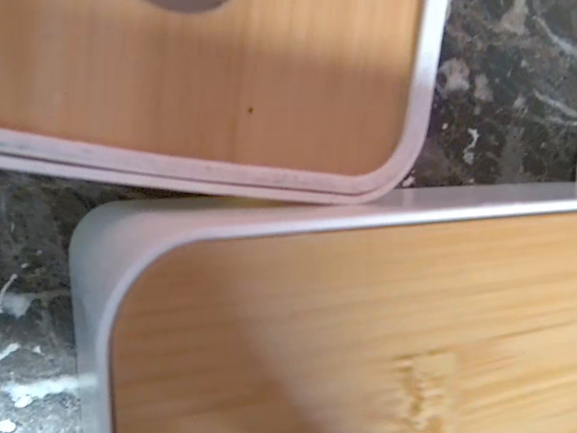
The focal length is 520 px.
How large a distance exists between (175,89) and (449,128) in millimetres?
134

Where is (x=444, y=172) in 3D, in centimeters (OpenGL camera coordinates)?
(5.8, 1.5, -20.7)

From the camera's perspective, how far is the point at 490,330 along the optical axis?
3.45 inches

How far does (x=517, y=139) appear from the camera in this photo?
0.223m

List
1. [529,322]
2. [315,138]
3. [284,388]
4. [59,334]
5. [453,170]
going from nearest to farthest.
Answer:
[284,388], [529,322], [315,138], [59,334], [453,170]

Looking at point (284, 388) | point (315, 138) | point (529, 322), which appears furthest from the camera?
point (315, 138)

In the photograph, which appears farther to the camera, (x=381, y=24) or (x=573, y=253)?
(x=381, y=24)

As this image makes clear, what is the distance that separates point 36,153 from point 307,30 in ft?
0.188

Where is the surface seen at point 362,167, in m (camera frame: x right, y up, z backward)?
(0.016, 0.010, -0.120)

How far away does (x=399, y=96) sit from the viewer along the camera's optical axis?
0.122m

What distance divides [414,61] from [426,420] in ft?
0.242

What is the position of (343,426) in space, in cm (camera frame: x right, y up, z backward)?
(0.8, -2.9, -7.6)

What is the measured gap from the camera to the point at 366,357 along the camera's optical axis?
0.252 feet

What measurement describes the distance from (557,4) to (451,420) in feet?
0.636

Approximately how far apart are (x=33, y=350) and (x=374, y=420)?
11.0 cm

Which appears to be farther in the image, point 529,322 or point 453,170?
point 453,170

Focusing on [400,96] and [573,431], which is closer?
[573,431]

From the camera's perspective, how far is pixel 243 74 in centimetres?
10.6

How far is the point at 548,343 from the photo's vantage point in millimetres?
94

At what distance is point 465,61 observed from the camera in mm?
208

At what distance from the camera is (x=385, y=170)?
122 millimetres

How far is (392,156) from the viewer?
0.402 ft
